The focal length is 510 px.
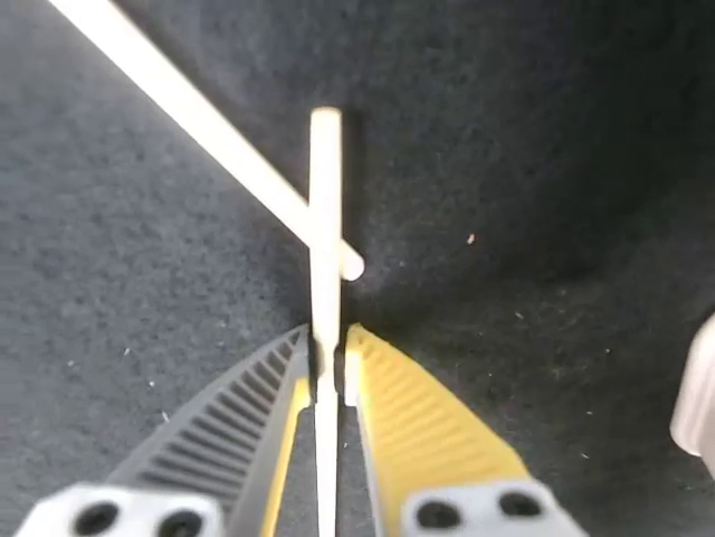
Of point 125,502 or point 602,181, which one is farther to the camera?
point 602,181

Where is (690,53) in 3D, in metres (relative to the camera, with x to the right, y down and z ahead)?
(0.058, -0.035, 0.085)

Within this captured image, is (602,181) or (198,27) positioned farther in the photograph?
(602,181)

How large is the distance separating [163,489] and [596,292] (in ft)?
0.326

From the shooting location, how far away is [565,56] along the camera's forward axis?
0.084 m

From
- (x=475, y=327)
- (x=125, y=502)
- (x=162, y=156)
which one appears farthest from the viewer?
(x=475, y=327)

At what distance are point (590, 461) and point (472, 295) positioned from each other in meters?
0.090

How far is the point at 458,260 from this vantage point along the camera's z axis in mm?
111

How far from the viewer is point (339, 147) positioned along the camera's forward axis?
0.091 m

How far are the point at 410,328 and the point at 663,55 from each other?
7.4 cm

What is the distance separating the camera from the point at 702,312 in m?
0.125

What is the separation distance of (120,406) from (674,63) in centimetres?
14.6

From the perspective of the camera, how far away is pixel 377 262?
0.110 m

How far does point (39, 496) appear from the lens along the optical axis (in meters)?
0.166

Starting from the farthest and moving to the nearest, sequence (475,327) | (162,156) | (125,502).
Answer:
(475,327), (162,156), (125,502)

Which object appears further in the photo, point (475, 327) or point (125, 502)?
point (475, 327)

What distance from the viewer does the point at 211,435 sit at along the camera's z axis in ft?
0.291

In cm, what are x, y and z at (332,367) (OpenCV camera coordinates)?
(-0.3, 2.6, 12.3)

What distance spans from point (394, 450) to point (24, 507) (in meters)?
0.152

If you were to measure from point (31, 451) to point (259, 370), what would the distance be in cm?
9.3

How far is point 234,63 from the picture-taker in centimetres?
8.3

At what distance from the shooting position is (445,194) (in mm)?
100

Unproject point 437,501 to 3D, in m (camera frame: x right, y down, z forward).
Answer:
(0.013, 0.035, 0.074)
